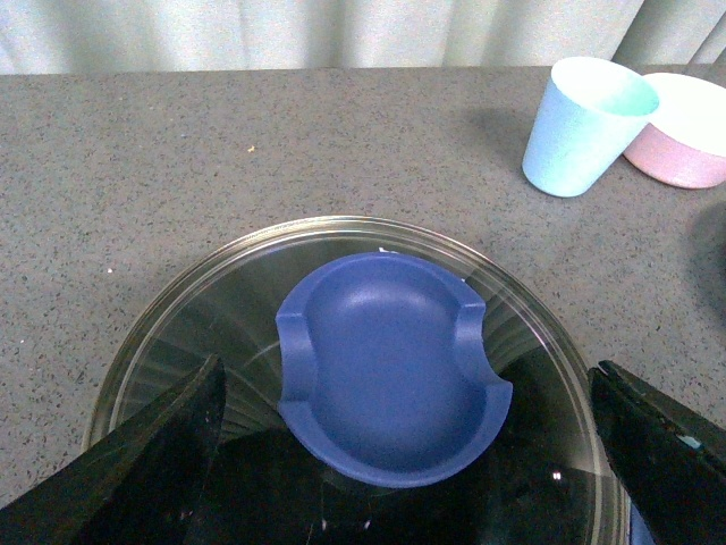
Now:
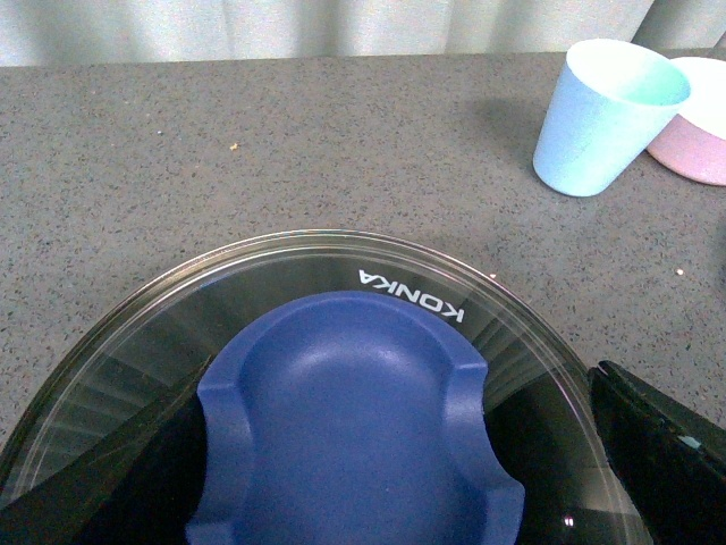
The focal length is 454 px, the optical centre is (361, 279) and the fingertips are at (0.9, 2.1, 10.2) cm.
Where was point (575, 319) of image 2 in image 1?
[559, 304]
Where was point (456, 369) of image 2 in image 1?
[462, 307]
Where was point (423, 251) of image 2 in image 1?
[430, 235]
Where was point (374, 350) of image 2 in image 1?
[400, 294]
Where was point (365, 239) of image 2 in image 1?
[379, 227]
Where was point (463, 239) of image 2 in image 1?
[460, 233]
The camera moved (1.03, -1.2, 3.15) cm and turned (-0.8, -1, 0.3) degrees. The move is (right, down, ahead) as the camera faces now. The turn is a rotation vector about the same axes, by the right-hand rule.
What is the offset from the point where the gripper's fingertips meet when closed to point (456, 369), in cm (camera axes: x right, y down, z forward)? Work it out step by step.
Same point in image 1: (462, 307)
Lens distortion: small
Without the rotation = (462, 307) rotated by (0.8, 1, -0.3) degrees = (470, 300)
Shift in y = 300 − 369 = -69 px
Pixels from centre = 300 − 279 = 21 px
Depth = (focal length × move down − pixels from centre × move ahead) ÷ shift = (454 × (-1.2) − 21 × 3.15) ÷ (-69) = (-544.8 − 66.15) ÷ (-69) = -610.95 ÷ (-69) = 8.9 cm
Right of the camera = (x − centre x) × depth ÷ focal length = (456 − 361) × 8.9 ÷ 454 = 1.9 cm
Down from the camera = (y − centre y) × depth ÷ focal length = (369 − 279) × 8.9 ÷ 454 = 1.8 cm
Offset = (right, down, depth) − fingertips = (1.9, 1.8, 8.9) − (0.9, 2.1, 10.2) = (1.0, -0.3, -1.3) cm
Between the fingers? maybe
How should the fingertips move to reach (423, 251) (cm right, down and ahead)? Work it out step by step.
Same point in image 1: (430, 235)
Lens distortion: small
Without the rotation = (430, 235) rotated by (0.8, 1, -0.3) degrees = (438, 228)
Shift in y = 228 − 251 = -23 px
Pixels from centre = 228 − 279 = -51 px
Depth = (focal length × move down − pixels from centre × move ahead) ÷ shift = (454 × (-1.2) − (-51) × 3.15) ÷ (-23) = (-544.8 − (-160.65)) ÷ (-23) = -384.15 ÷ (-23) = 16.7 cm
Right of the camera = (x − centre x) × depth ÷ focal length = (423 − 361) × 16.7 ÷ 454 = 2.3 cm
Down from the camera = (y − centre y) × depth ÷ focal length = (251 − 279) × 16.7 ÷ 454 = -1.0 cm
Offset = (right, down, depth) − fingertips = (2.3, -1.0, 16.7) − (0.9, 2.1, 10.2) = (1.4, -3.1, 6.5) cm
Between the fingers? no
